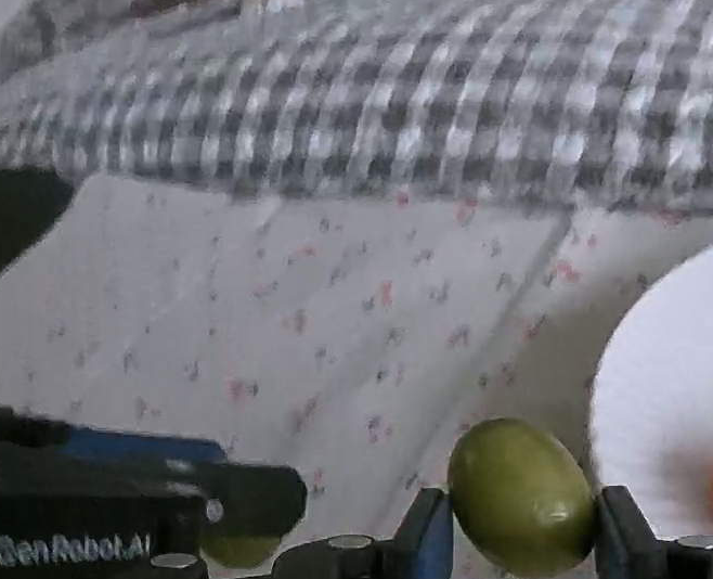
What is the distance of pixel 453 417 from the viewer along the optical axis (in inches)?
11.93

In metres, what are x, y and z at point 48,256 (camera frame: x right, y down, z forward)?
(-0.219, -0.024, 0.541)

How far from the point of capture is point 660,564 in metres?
0.092

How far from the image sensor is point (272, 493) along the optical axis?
16.4 cm

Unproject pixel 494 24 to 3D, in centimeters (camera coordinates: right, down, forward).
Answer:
(8.4, -17.1, 49.6)

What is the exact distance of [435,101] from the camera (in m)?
0.460

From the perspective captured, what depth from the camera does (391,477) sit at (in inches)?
11.29

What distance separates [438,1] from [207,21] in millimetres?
273

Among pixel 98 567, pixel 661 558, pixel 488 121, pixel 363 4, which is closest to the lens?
pixel 661 558

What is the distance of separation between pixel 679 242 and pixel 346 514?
20.0 cm

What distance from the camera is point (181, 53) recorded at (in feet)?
2.060

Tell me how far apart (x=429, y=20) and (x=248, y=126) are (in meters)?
0.141

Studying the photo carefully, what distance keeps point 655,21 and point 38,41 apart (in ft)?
2.635

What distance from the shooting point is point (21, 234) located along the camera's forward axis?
28.82 inches

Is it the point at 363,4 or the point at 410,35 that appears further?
the point at 363,4

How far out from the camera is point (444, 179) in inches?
17.37

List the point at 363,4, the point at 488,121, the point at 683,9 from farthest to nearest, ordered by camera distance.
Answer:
the point at 363,4 → the point at 683,9 → the point at 488,121

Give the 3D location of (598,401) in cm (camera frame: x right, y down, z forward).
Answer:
(7.2, 3.4, 23.3)

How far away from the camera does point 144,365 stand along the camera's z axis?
15.69 inches

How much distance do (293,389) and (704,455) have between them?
0.180 meters

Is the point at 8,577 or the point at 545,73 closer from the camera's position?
the point at 8,577

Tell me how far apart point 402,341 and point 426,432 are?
61 mm

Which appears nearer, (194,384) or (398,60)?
(194,384)
